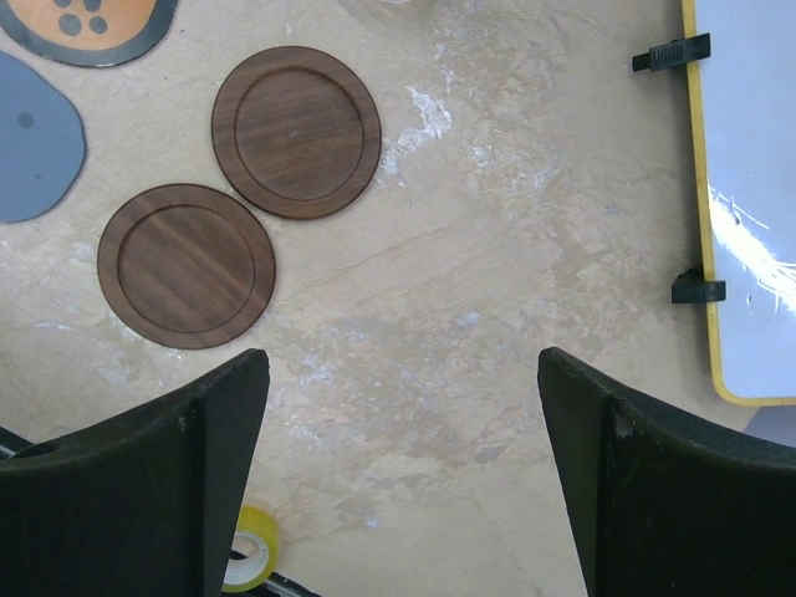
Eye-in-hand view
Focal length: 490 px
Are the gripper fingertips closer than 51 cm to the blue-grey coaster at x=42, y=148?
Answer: yes
